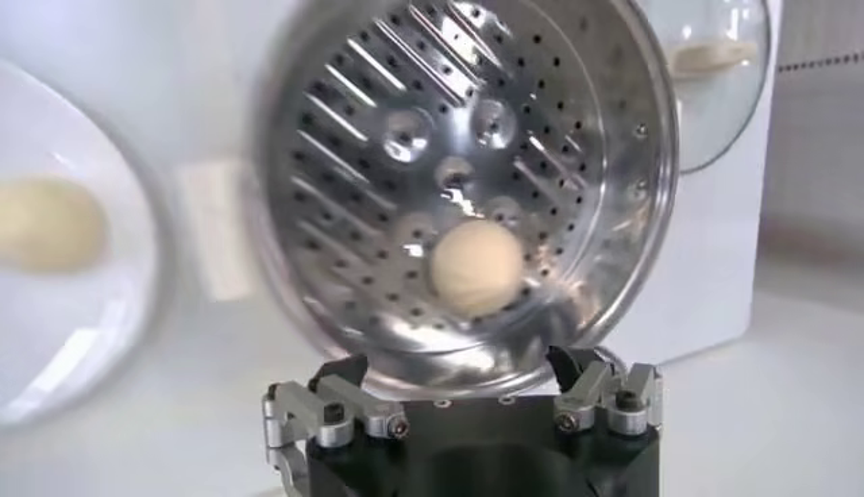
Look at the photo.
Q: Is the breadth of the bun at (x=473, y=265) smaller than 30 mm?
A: No.
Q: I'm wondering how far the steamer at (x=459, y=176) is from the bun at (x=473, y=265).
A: 73 mm.
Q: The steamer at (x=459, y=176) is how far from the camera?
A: 346 mm.
